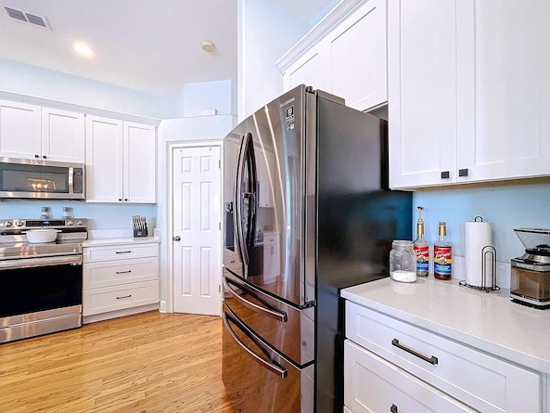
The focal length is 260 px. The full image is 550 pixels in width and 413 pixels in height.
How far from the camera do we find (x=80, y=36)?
8.77 ft

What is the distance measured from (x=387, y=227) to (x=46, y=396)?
2.47 m

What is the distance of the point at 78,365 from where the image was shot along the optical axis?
216 centimetres

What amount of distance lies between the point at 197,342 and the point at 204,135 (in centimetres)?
227

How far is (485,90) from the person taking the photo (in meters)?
0.96

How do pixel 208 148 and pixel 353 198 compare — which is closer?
pixel 353 198

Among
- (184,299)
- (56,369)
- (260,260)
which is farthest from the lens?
(184,299)

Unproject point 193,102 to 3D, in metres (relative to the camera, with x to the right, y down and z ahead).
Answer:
(-1.13, -1.45, 3.68)

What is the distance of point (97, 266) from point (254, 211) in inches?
102

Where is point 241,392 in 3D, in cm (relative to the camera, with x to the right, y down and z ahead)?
(-18, 102, 144)

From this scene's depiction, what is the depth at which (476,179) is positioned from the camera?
3.26 feet

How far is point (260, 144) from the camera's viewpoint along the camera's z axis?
1.31 metres

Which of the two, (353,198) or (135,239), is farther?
(135,239)

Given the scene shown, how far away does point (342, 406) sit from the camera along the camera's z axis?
1101 mm

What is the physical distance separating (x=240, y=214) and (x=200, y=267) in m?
2.09

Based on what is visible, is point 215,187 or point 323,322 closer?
point 323,322

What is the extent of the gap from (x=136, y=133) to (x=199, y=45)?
1444 millimetres

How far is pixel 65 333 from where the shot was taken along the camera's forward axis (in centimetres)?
274

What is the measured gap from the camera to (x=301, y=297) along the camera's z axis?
3.39ft

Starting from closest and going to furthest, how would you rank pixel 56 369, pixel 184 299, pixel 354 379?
pixel 354 379, pixel 56 369, pixel 184 299

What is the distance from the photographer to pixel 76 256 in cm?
285

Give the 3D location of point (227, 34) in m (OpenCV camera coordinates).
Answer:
(-0.47, -1.72, 2.64)

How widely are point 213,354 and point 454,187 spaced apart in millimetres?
2231
